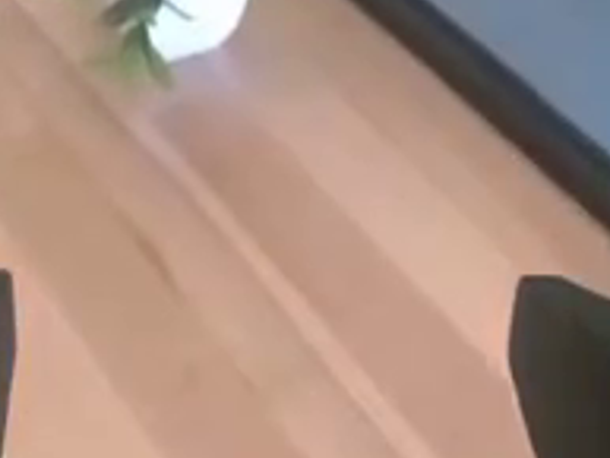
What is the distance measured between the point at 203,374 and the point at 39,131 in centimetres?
15.3

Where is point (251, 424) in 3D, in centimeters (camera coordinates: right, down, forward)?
(-2.3, 8.0, 42.6)

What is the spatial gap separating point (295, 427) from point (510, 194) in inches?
6.57

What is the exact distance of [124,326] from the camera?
442 mm

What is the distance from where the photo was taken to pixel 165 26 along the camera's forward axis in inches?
19.30

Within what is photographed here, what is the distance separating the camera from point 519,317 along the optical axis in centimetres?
11.0

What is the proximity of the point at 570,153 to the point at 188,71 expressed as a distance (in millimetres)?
196

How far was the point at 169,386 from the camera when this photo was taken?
429mm

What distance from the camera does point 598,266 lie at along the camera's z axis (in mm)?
497

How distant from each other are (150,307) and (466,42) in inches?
9.03

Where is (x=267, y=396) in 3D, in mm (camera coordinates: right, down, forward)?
(-17, 69, 433)

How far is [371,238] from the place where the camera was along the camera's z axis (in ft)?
1.600

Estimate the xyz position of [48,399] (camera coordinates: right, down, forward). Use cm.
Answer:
(-10.6, 7.0, 41.8)

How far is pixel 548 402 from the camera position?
0.102m

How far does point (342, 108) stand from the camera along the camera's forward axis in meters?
0.530

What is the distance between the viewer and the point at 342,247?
48.2 centimetres
